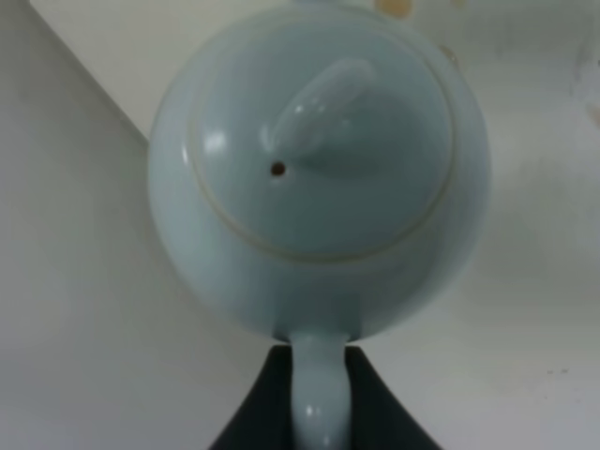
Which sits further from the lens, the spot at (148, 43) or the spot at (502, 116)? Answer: spot at (148, 43)
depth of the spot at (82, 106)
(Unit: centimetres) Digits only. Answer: 32.1
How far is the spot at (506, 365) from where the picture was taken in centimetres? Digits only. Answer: 25.4
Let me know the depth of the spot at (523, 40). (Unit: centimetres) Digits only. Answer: 18.0
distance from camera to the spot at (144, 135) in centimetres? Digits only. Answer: 30.6
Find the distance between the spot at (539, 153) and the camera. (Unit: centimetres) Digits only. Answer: 19.7
